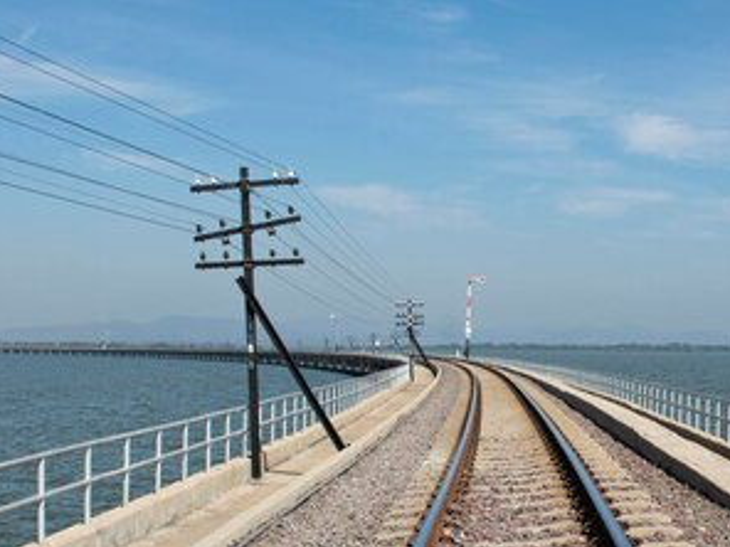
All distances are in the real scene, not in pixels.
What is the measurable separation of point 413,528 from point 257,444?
816cm

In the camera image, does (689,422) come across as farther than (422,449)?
Yes

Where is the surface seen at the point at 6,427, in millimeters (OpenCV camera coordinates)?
(-18218, 7899, 64560)

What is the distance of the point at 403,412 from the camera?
36609mm

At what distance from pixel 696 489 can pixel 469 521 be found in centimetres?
460

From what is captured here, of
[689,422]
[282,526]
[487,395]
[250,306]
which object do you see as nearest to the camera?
[282,526]

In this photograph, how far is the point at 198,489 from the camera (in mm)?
17874

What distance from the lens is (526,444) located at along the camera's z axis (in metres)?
26.0

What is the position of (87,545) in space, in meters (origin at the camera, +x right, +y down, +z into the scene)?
(-2.90, 2.86, 13.18)

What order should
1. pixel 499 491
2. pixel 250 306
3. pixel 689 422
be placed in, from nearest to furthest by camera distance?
pixel 499 491, pixel 250 306, pixel 689 422

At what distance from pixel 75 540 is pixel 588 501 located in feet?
19.8

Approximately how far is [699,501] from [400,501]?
153 inches

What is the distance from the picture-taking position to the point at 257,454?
69.5ft

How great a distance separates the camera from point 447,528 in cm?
1339

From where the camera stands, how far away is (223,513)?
17.1 metres

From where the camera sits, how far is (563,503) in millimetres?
15689

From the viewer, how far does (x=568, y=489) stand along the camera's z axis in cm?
1729

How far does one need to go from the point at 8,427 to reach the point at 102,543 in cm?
5339

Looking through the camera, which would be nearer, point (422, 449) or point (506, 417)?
point (422, 449)

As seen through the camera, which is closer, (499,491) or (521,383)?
(499,491)

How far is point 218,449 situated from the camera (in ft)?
158

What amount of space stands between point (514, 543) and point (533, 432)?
56.1 ft

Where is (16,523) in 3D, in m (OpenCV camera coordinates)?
(-7.70, 5.56, 27.96)
